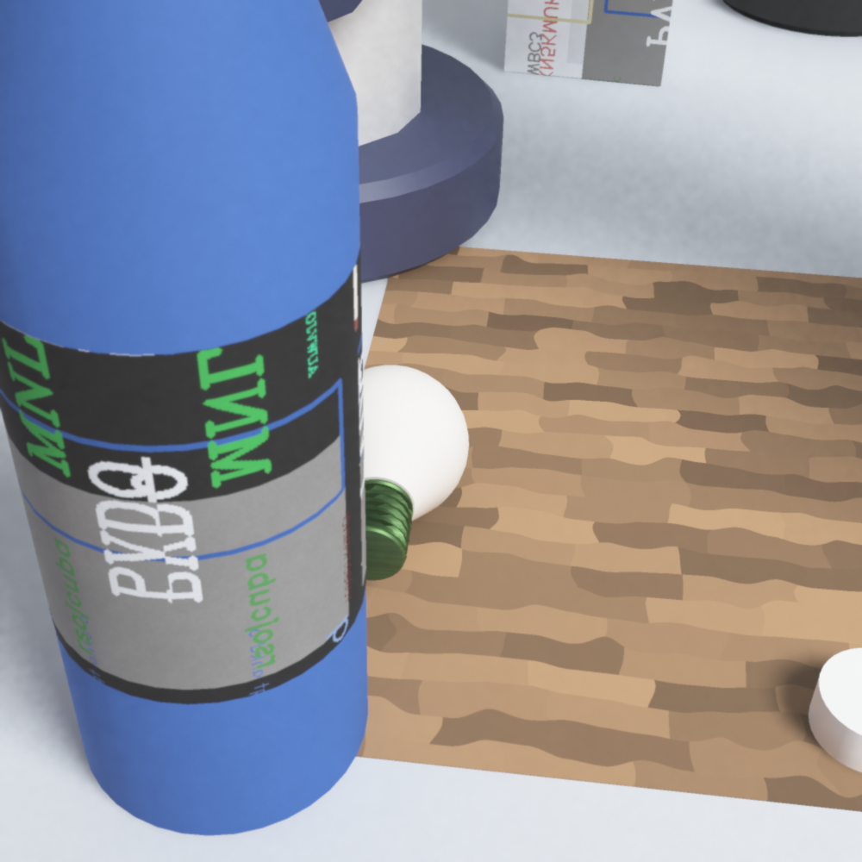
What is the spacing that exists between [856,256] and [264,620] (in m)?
0.284

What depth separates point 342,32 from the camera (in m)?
0.377

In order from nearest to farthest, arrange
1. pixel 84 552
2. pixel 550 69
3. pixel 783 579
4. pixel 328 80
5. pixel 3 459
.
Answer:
1. pixel 328 80
2. pixel 84 552
3. pixel 783 579
4. pixel 3 459
5. pixel 550 69

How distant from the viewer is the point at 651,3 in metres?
0.505

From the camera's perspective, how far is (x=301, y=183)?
0.562 feet

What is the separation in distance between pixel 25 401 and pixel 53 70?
53mm

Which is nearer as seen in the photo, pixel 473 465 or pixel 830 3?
pixel 473 465

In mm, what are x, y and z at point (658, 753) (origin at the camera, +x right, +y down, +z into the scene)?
(47, 67, 265)

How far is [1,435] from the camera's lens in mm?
342

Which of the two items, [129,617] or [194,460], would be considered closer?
[194,460]

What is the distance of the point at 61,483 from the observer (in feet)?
0.642

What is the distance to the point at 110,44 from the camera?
155 mm

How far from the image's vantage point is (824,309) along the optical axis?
398 millimetres

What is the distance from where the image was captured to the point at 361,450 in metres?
0.221

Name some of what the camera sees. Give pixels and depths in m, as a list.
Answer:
- bulb [406,459]: 0.292 m

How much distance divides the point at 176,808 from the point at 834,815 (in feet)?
0.427

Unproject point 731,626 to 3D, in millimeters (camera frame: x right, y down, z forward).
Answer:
(69, 45, 294)

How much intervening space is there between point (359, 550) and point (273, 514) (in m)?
0.033
